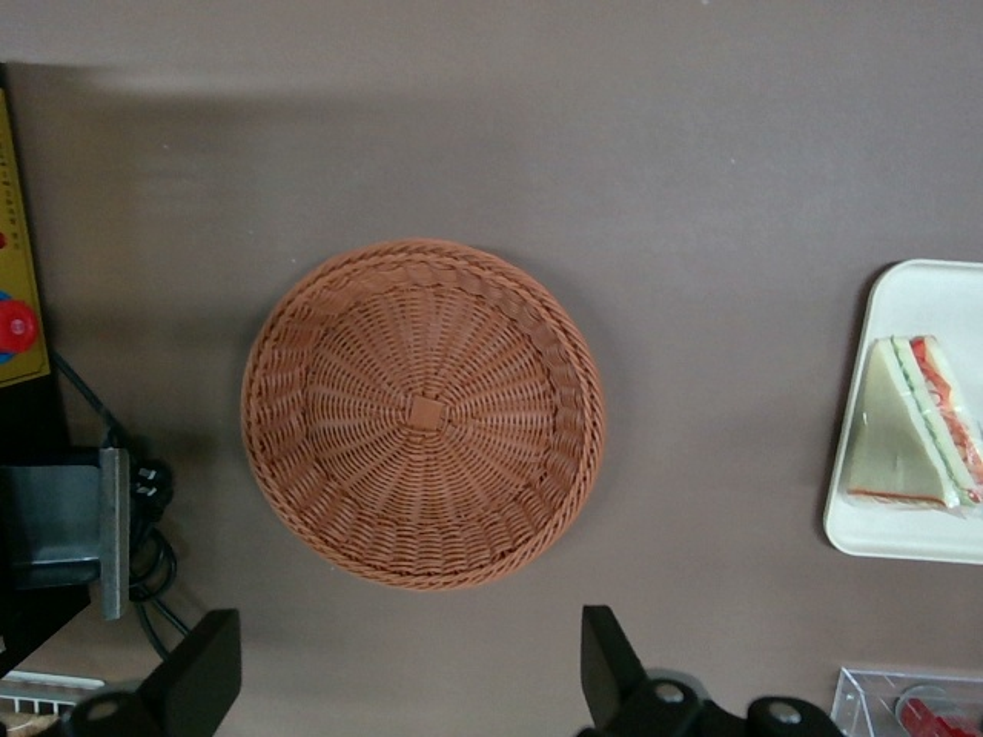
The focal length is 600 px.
Once the photo is flipped left to right, which side of the frame holds the sandwich seen at (916,449), right or left? Answer: left
Should the camera swing right or left to carry the sandwich seen at (916,449) away from the centre of the view? Answer: left
